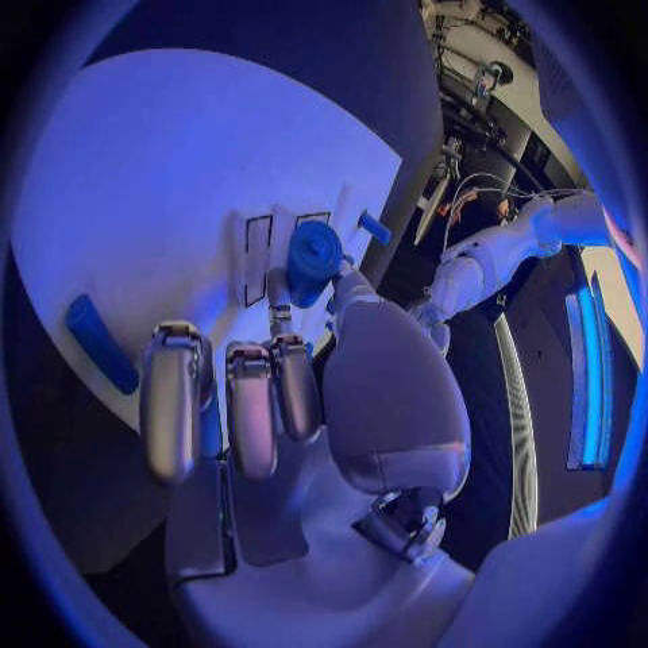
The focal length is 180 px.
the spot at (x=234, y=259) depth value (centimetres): 11.0
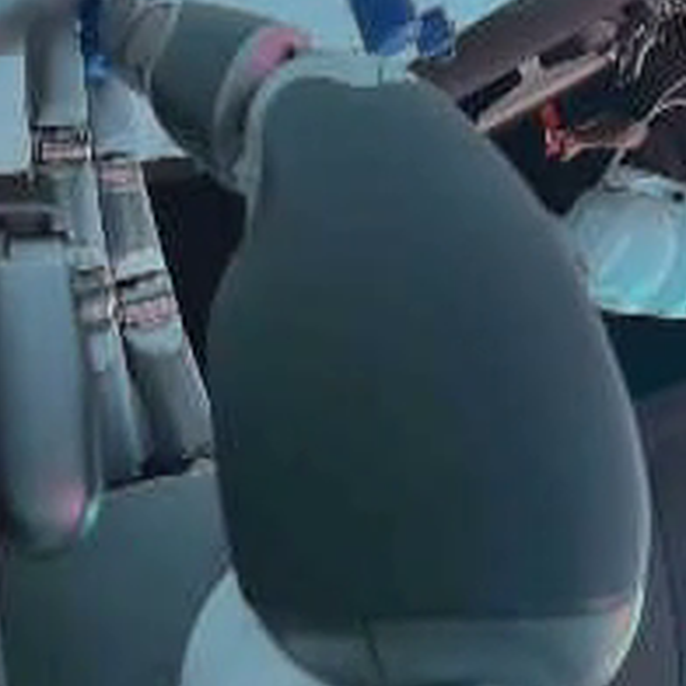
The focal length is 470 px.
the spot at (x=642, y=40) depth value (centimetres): 113.3
